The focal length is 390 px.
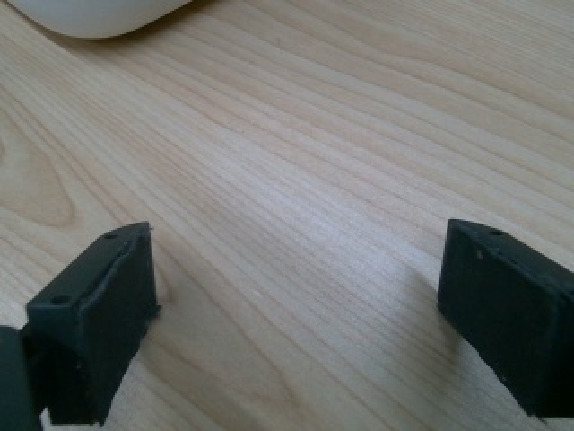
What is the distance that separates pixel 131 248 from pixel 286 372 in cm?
5.0

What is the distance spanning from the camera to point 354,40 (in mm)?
160

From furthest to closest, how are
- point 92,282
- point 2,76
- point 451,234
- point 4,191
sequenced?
1. point 2,76
2. point 4,191
3. point 451,234
4. point 92,282

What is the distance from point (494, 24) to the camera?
0.169 m

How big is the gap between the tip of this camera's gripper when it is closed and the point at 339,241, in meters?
0.013

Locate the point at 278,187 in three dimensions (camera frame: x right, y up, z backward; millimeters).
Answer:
(-3, 9, -123)

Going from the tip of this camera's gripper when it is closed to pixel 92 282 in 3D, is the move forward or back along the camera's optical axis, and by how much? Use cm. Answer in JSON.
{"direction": "back", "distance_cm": 5.0}

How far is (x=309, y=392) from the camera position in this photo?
96mm

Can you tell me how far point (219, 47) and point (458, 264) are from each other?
0.122 metres

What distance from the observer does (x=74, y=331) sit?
57mm

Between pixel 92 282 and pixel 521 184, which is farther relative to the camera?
pixel 521 184

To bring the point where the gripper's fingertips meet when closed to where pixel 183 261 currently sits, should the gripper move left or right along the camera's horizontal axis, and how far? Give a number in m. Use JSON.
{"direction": "left", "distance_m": 0.032}

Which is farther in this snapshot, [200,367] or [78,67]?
[78,67]

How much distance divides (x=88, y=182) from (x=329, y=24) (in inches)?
4.54

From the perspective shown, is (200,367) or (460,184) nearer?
(200,367)

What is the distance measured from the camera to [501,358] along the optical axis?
2.91 inches

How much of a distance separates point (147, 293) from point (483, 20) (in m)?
0.173

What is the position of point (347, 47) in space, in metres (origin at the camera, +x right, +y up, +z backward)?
(0.024, 0.067, -0.158)

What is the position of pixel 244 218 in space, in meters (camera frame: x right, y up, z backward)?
(-0.013, -0.001, -0.117)

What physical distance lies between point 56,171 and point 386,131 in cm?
11.1

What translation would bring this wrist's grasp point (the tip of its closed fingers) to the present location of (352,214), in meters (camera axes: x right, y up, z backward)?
(0.017, 0.007, -0.007)

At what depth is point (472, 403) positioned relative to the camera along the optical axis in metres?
0.097

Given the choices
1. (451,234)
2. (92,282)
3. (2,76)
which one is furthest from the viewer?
(2,76)

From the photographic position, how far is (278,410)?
9.3cm

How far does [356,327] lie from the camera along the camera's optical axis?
104 mm

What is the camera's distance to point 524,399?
68 mm

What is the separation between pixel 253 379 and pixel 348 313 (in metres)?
0.030
